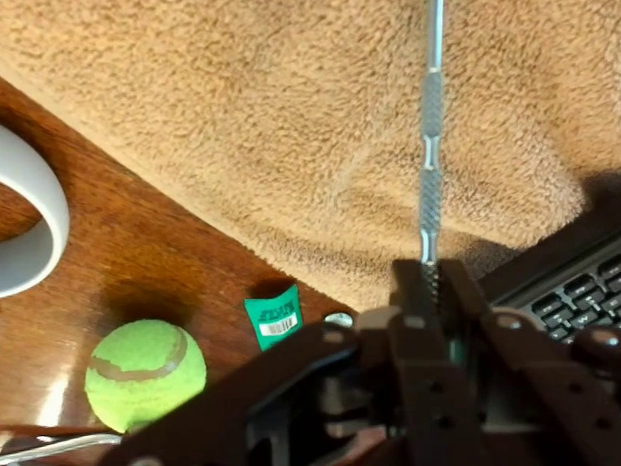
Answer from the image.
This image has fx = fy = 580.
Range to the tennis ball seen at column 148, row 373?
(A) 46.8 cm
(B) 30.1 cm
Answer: B
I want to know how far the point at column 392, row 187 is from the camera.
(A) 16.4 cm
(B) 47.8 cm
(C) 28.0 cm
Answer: C
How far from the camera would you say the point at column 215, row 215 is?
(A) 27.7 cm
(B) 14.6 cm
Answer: A
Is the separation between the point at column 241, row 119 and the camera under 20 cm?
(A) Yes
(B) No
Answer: B
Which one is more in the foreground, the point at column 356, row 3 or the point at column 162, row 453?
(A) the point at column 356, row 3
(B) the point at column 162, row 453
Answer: B
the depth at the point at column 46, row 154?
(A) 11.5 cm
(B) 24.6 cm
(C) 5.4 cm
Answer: B
